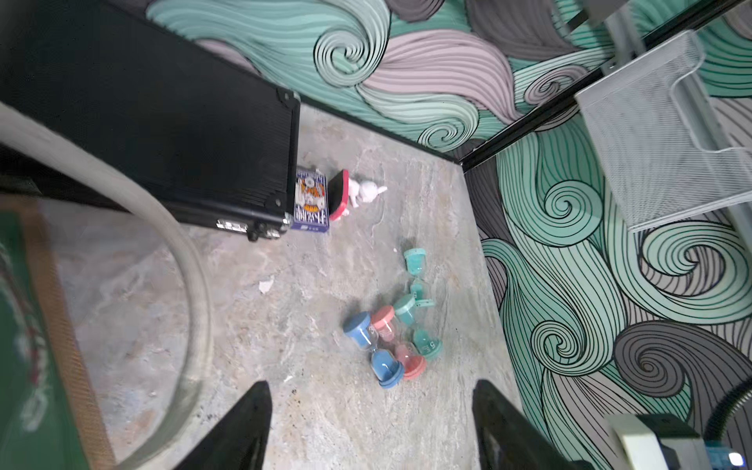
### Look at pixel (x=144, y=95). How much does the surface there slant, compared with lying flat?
0°

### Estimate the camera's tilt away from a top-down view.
42°

